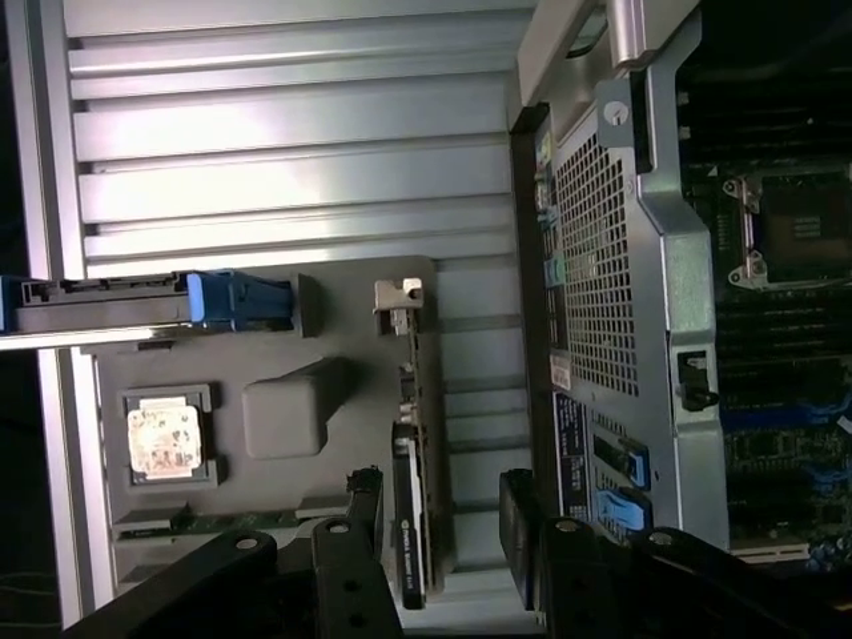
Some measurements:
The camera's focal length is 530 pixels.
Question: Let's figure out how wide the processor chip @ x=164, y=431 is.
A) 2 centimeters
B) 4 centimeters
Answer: B) 4 centimeters

